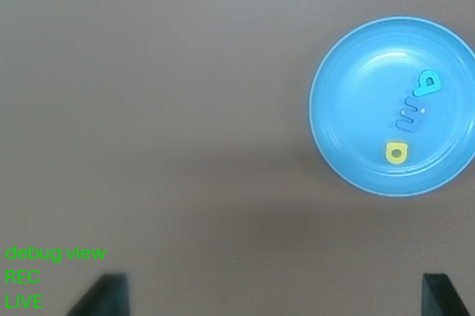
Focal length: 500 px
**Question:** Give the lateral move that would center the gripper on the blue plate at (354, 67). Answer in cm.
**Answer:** The arm's lateral step to align the jaws with the blue plate at (354, 67) is 6.1 centimetres right.

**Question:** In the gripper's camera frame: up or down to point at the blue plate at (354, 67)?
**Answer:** Seen from the hand camera, aiming at the blue plate at (354, 67) calls for a shift up.

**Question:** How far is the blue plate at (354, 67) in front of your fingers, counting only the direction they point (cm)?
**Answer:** Moving straight along its axis, the tool tip reaches the level of the blue plate at (354, 67) after 39.3 centimetres.

